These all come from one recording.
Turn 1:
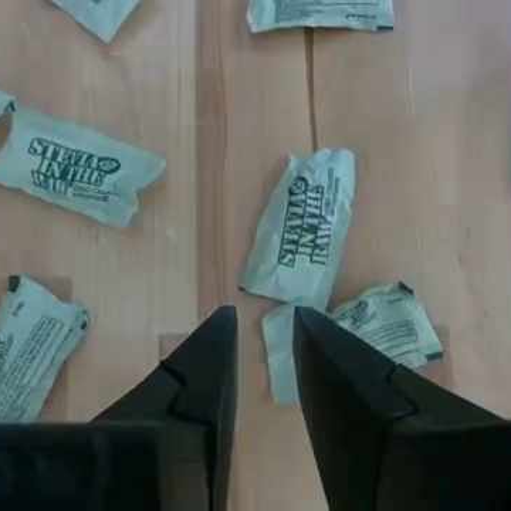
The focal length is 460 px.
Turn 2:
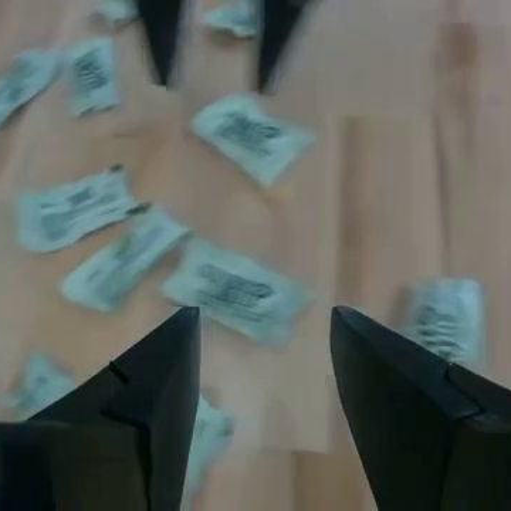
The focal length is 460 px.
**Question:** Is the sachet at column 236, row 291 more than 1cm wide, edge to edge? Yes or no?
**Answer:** Yes

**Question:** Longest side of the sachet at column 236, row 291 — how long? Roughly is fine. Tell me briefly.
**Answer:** around 5cm

